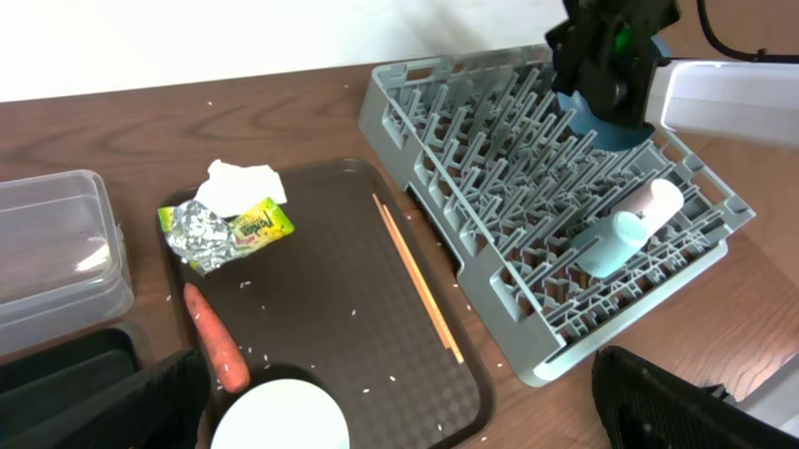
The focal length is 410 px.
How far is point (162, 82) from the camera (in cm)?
60.7
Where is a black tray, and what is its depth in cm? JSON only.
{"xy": [328, 272], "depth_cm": 51.3}
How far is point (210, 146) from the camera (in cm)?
57.4
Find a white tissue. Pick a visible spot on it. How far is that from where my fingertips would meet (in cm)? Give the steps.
Where the fingertips would meet: pixel (398, 368), depth ~ 9.5 cm
White tissue: pixel (240, 186), depth ~ 51.7 cm
Forward = object depth - fingertip depth = 51.7 - 9.5 = 42.2 cm
Right of the fingertips ~ -20.6 cm
Down from the fingertips ~ -8.3 cm
Total distance = sqrt(forward**2 + right**2 + down**2) = sqrt(42.2**2 + (-20.6)**2 + (-8.3)**2) = 47.7 cm
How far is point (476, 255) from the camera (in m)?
0.516
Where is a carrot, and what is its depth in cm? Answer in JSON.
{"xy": [229, 363], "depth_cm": 40.2}
